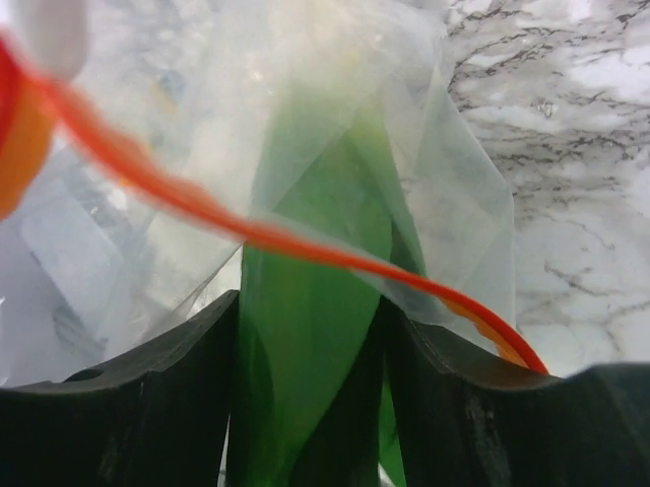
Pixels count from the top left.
distance camera to point <416, 465> - 9 centimeters.
point <190, 28> camera distance - 31 centimeters.
depth to point <448, 389> - 7 centimeters.
distance camera to point <164, 356> - 9 centimeters.
point <437, 150> depth value - 22 centimeters.
point <457, 175>/point <222, 318> farther from lens - Point <457, 175>.
point <190, 28> → point <437, 150> length - 23 centimeters.
